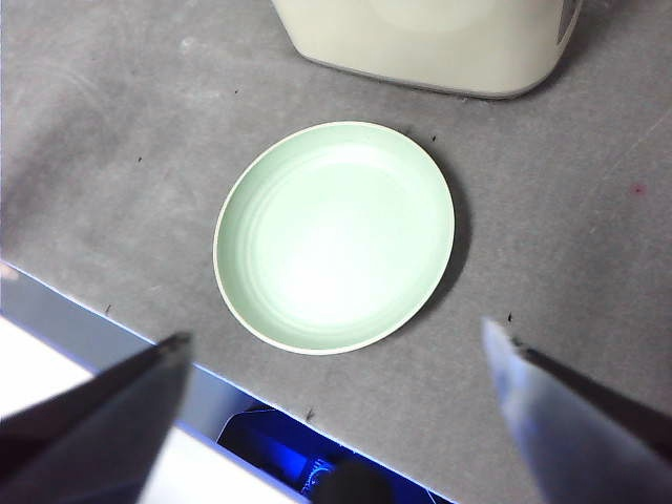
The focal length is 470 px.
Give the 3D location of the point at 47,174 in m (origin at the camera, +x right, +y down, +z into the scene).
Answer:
(-0.318, -0.081, 0.510)

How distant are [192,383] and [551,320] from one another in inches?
11.09

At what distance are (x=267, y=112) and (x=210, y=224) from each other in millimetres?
123

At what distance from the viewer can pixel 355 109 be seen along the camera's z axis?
0.44m

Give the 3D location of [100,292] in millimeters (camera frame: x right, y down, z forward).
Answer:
(-225, 39, 440)

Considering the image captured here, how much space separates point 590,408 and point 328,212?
0.32m

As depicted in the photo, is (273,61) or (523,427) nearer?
(523,427)

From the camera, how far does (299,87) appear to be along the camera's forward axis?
18.21 inches

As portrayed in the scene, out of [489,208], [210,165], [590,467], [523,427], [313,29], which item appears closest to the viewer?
[590,467]

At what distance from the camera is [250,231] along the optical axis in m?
0.41

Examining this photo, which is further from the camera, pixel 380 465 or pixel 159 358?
pixel 380 465

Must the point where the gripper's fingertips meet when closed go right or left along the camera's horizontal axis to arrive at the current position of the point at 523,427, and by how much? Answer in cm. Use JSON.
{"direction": "right", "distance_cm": 4.3}

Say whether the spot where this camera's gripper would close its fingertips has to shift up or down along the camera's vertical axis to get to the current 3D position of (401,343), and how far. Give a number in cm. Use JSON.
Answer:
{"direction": "down", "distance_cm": 4.4}

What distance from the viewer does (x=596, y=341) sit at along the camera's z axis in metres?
0.32

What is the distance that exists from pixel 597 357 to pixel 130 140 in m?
0.47

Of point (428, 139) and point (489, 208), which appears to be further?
point (428, 139)

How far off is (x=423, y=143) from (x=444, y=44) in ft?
0.27

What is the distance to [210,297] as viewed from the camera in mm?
408

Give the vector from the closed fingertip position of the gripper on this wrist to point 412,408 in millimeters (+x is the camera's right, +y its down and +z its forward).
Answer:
(48, 86, 202)

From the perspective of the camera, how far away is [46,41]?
1.947 feet

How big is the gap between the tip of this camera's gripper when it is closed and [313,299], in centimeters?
24.7

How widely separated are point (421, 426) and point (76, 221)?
38.6cm

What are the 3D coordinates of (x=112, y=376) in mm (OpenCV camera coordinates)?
(-47, 26, 97)

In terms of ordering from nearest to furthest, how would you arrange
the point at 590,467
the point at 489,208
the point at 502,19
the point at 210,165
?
the point at 590,467, the point at 502,19, the point at 489,208, the point at 210,165

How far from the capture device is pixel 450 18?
0.33m

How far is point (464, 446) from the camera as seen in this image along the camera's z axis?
31.8 centimetres

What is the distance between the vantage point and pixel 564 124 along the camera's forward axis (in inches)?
14.99
